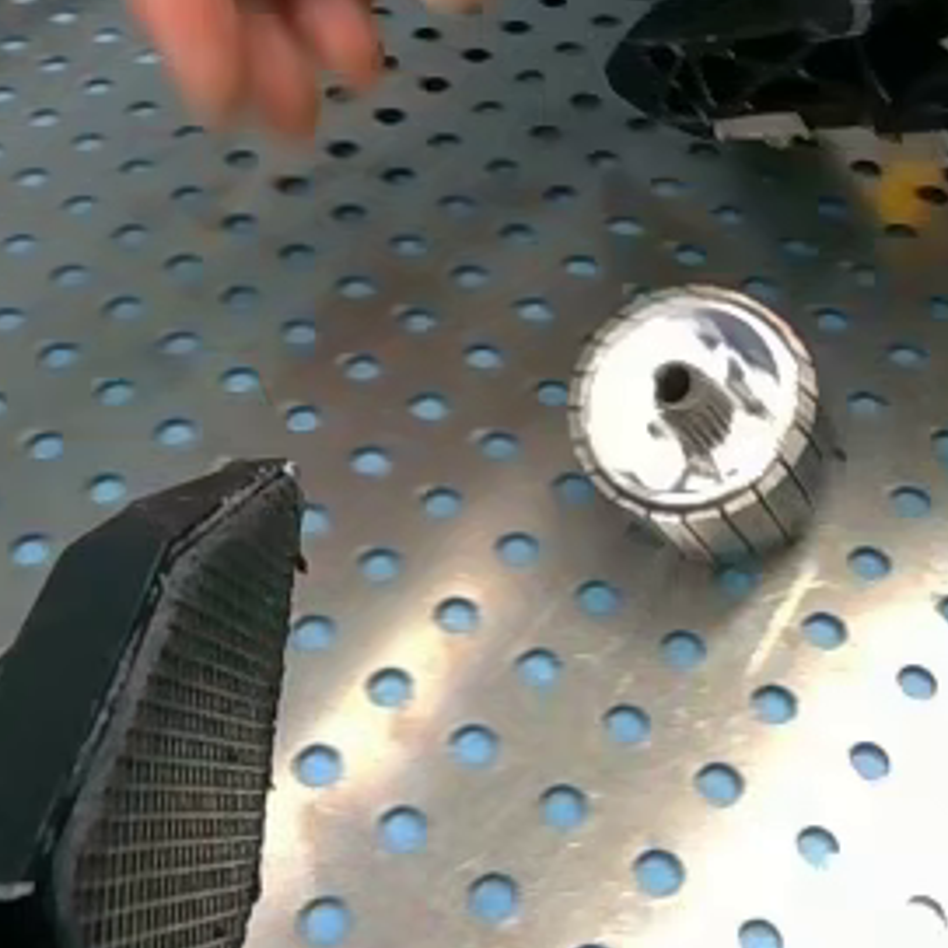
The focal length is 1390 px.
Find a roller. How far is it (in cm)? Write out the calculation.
Location: (701, 425)
Edge pixels: (682, 289), (709, 553)
Span in the image = √((709 - 682)² + (553 - 289)²) = 265 px
Real span ≈ 4.2 cm
Depth = focal length × real span / span in the image = 1390 × 4.2 / 265 = 22.0 cm
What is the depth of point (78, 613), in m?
0.077
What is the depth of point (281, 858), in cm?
18.3
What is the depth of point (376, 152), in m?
0.297
